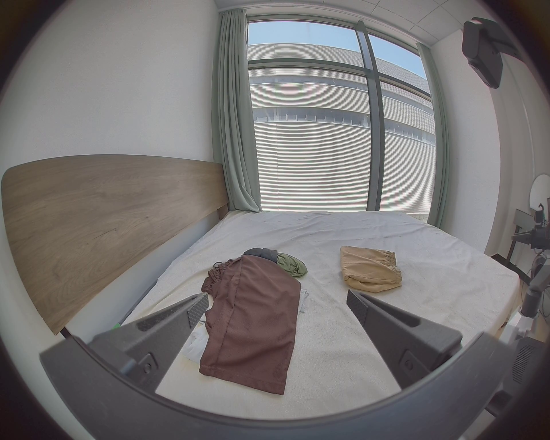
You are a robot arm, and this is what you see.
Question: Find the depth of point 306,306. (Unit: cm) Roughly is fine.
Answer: 41 centimetres

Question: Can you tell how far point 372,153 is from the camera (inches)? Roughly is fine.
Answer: 55 inches

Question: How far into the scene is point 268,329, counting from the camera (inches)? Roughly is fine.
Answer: 12 inches

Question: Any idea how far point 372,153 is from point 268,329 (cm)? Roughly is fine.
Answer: 186 centimetres

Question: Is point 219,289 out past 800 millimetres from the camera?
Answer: no

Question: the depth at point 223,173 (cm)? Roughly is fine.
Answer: 134 centimetres

